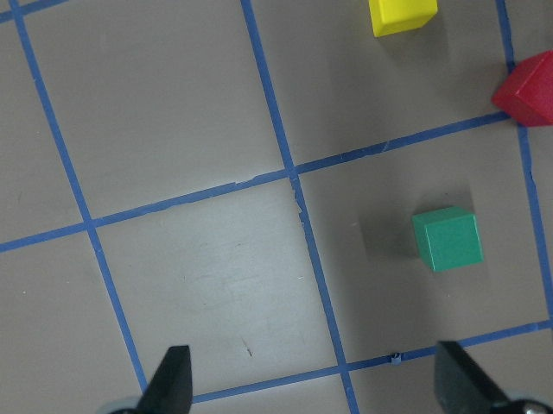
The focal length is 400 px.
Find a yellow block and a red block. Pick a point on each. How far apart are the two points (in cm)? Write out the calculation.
Yellow block: pixel (392, 16), depth ≈ 35.5 cm
Red block: pixel (524, 97), depth ≈ 36.1 cm
Gap in the image plane ≈ 14.0 cm
Depth gap = 36.1 − 35.5 = 0.6 cm
Straight-line distance = √(gap in the image plane² + depth gap²) = √(14.0² + 0.6²) = 14.0 cm
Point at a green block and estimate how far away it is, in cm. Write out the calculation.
Pixel: (446, 232)
Edges: (417, 245), (478, 232)
Apparent size = √((478 − 417)² + (245 − 232)²) = 62 px
Real size ≈ 6.0 cm
Distance = focal length × real size ÷ apparent size = 400 × 6.0 ÷ 62 = 38.7 cm
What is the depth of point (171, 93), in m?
0.427
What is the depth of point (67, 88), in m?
0.432
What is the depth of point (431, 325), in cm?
45.3
